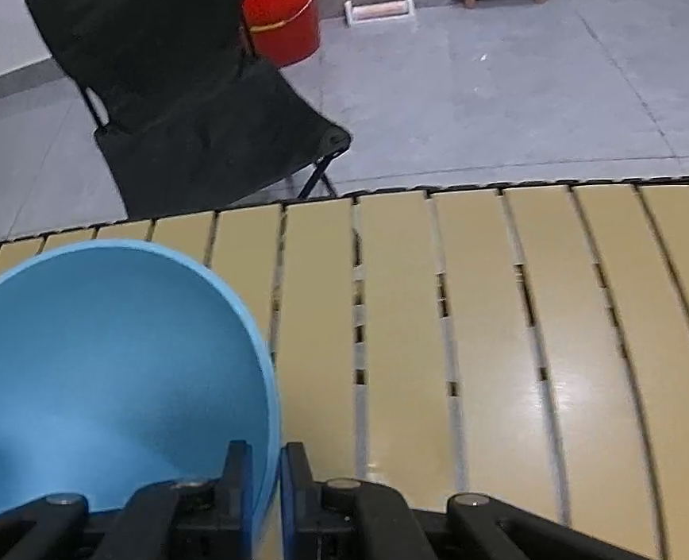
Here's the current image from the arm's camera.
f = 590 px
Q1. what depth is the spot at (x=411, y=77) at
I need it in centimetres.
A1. About 143.4 centimeters.

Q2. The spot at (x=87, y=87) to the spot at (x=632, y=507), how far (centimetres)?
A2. About 97.4 centimeters.

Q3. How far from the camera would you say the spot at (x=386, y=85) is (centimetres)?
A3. About 142.5 centimeters.

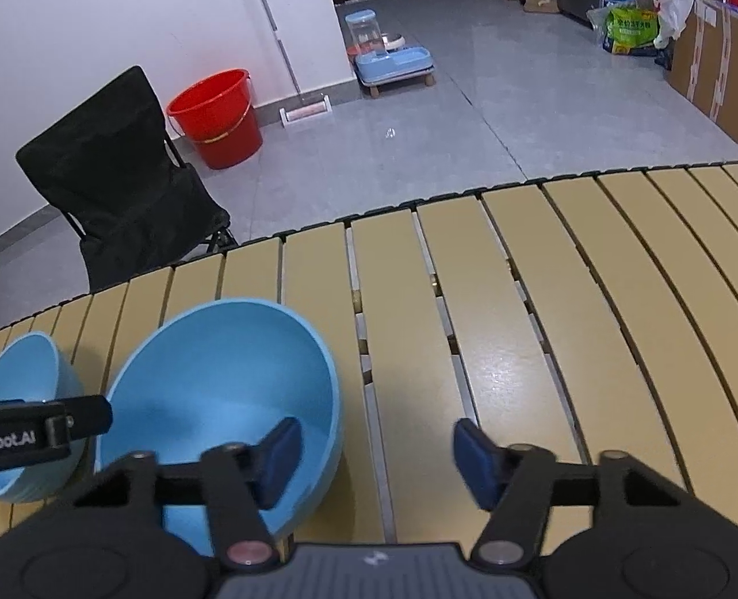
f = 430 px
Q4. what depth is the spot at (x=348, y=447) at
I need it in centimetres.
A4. About 24.3 centimeters.

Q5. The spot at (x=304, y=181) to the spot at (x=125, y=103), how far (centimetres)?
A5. About 63.7 centimeters.

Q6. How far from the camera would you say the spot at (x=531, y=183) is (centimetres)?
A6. About 35.3 centimeters.

